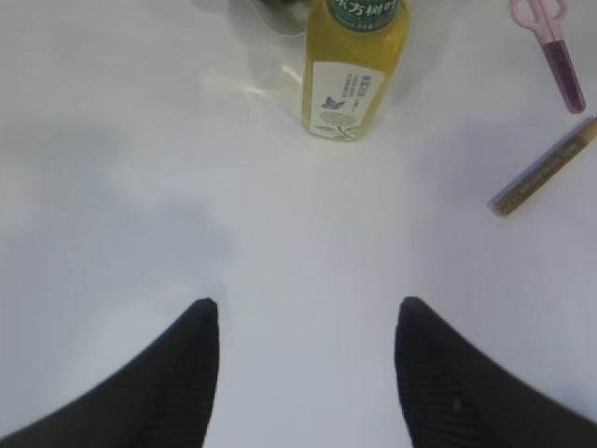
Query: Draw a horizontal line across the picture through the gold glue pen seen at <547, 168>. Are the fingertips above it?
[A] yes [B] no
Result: B
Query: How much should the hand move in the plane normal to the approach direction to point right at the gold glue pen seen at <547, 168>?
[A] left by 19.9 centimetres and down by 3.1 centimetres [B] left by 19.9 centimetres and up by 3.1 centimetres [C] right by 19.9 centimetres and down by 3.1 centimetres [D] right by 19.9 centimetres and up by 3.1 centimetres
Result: C
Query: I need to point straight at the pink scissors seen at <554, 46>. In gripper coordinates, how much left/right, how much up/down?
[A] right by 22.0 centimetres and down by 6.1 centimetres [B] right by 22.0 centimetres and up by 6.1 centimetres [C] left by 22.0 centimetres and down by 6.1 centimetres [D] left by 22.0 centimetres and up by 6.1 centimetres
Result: B
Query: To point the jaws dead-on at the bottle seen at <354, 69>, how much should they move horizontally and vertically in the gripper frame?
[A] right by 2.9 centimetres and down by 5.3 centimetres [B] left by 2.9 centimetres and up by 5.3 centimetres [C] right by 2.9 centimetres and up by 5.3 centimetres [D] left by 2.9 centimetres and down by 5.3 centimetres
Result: C
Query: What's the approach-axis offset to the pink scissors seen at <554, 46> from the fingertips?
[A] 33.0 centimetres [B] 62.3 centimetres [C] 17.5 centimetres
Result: A
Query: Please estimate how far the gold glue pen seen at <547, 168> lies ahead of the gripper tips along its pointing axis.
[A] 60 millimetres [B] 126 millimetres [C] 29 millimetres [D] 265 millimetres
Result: D
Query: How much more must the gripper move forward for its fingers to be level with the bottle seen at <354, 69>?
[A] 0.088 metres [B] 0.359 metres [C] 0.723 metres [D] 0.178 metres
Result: D
